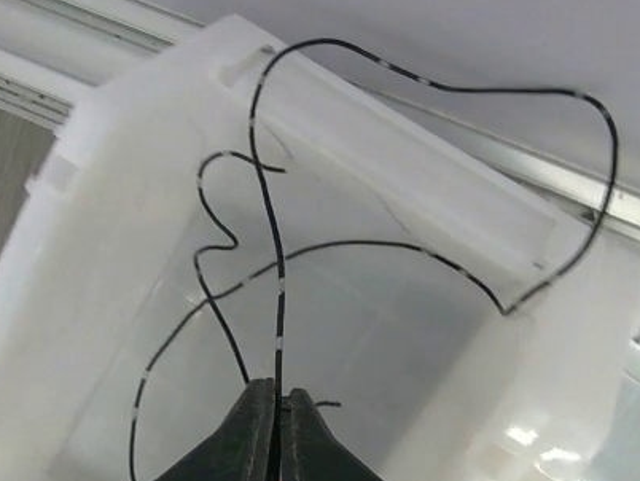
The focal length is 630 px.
Forward gap along the gripper's axis between gripper tips and the white divided tray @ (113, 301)?
About 4.6 cm
lateral delta fingertips to the white divided tray
Left 5.1 cm
